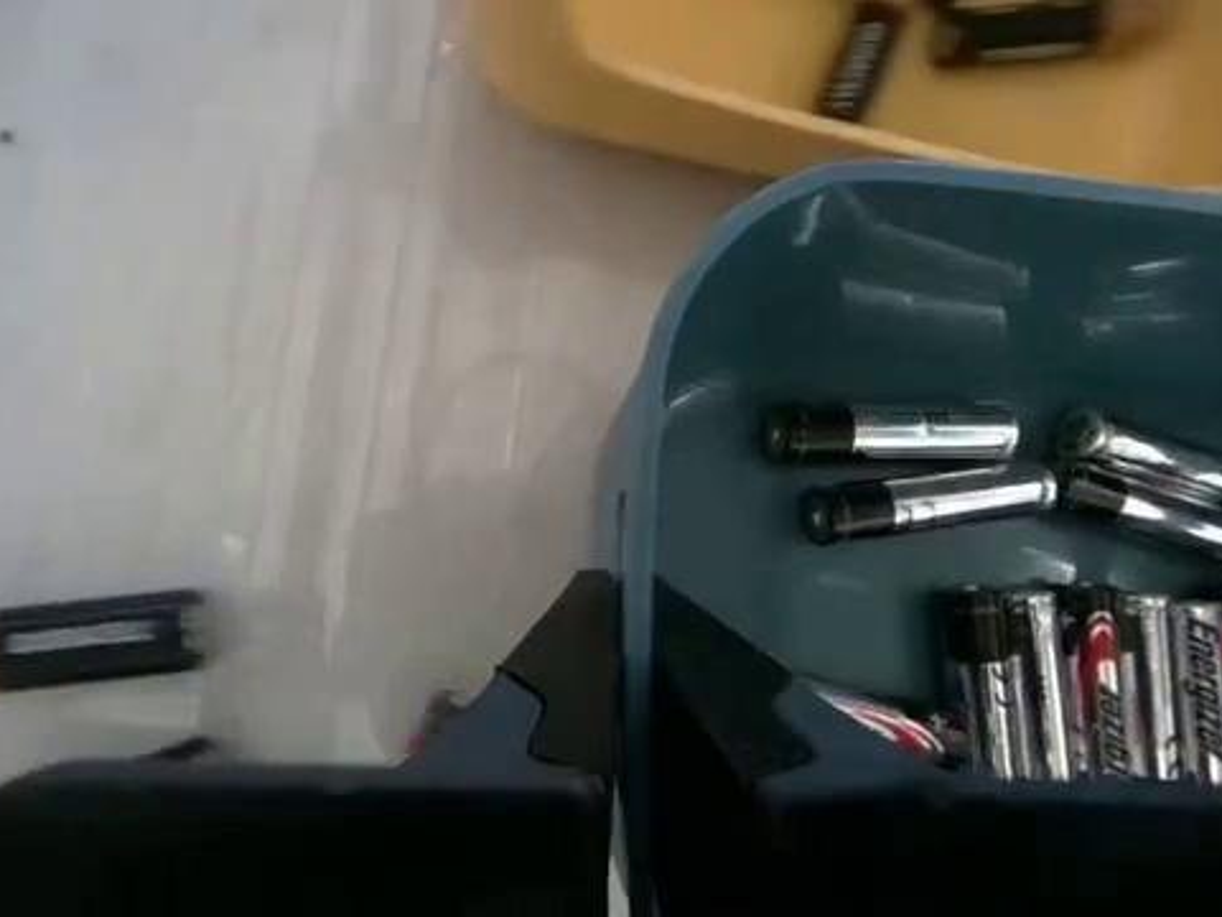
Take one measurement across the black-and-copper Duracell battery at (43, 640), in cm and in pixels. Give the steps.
True span ≈ 1.3 cm
Edge pixels: (39, 604), (48, 685)
Span in the image = √((48 − 39)² + (685 − 604)²) = 81 px
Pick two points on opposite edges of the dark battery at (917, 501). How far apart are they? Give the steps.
True span ≈ 4.5 cm
Edge pixels: (803, 518), (1055, 482)
Span in the image = √((1055 − 803)² + (518 − 482)²) = 255 px
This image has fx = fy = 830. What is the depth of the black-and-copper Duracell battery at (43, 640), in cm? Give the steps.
Distance = focal length × true span ÷ span in the image = 830 × 1.3 ÷ 81 = 13.3 cm
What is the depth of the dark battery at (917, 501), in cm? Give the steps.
Distance = focal length × true span ÷ span in the image = 830 × 4.5 ÷ 255 = 14.6 cm
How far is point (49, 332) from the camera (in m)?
0.147
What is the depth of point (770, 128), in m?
0.132
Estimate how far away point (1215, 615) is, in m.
0.141
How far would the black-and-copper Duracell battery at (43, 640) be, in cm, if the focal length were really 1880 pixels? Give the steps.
Distance = focal length × true span ÷ span in the image = 1880 × 1.3 ÷ 81 = 30.2 cm
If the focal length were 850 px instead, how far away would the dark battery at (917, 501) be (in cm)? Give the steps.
Distance = focal length × true span ÷ span in the image = 850 × 4.5 ÷ 255 = 15.0 cm
